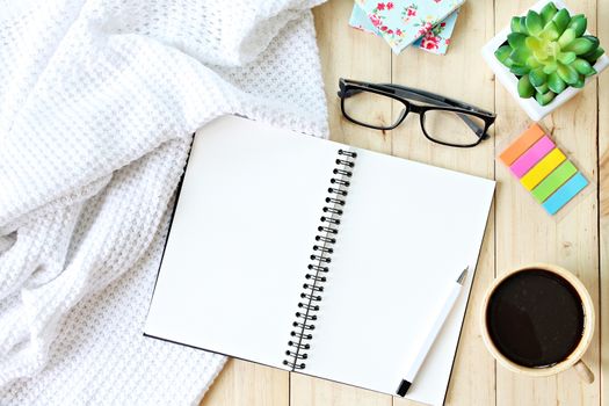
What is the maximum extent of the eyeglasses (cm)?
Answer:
13.6
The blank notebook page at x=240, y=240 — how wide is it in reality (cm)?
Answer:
12.3
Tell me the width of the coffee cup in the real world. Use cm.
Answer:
9.6
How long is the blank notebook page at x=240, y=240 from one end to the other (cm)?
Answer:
20.0
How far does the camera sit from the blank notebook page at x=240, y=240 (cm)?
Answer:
96.7
